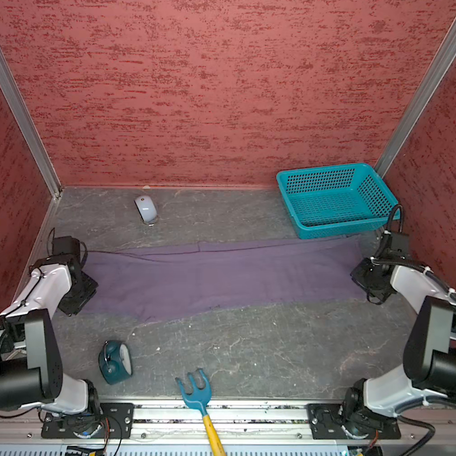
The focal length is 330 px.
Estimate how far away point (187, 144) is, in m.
1.107
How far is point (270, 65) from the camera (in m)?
0.905
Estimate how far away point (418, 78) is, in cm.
94.7
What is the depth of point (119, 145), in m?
1.126
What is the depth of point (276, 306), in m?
0.944
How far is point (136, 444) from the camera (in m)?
0.736
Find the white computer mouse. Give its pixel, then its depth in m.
(144, 203), 1.071 m
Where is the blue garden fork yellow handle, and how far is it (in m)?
(200, 399), 0.766 m
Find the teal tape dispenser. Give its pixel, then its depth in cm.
(115, 358), 76.8 cm
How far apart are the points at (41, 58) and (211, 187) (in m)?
0.676
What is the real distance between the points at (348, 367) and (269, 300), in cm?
25.3
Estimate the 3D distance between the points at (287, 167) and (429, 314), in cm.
78.8
